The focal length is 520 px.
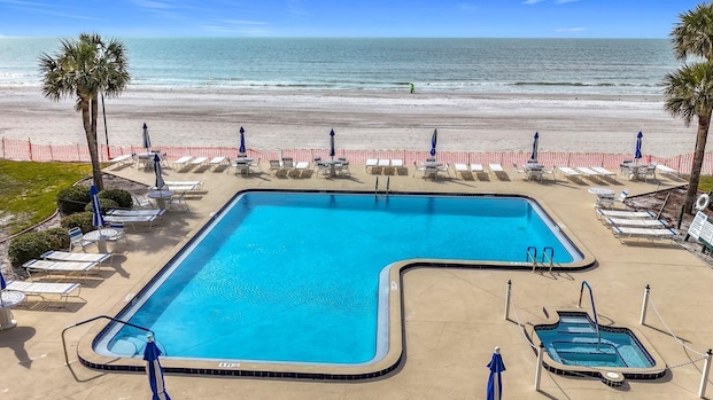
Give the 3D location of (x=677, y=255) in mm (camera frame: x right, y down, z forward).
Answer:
(9832, 1684, 16082)

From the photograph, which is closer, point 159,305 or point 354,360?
point 354,360

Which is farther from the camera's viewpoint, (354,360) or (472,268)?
(472,268)

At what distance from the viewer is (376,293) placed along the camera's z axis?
14.1 m

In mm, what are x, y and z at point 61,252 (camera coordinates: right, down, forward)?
(-8279, 1481, 14622)

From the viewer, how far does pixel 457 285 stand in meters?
13.8

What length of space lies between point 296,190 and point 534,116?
31165mm

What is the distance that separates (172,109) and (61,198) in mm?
31879

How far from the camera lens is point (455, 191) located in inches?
884

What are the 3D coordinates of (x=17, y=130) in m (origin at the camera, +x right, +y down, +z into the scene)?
(-24.40, -5.05, 37.48)

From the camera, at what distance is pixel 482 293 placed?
43.9 feet

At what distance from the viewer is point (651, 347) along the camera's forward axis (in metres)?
11.1

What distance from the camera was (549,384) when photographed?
9.88 m

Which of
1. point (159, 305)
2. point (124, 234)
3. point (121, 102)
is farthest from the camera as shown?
point (121, 102)

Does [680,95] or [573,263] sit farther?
[680,95]

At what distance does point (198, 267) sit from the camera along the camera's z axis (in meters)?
15.5

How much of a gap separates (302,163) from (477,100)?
38.1m

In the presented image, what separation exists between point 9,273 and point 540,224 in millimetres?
17162

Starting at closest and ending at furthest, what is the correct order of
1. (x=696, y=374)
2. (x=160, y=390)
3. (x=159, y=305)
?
(x=160, y=390)
(x=696, y=374)
(x=159, y=305)

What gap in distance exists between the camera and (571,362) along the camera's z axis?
11.1m

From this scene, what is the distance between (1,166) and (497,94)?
177ft

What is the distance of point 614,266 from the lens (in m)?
15.1

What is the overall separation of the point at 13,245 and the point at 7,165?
13376mm
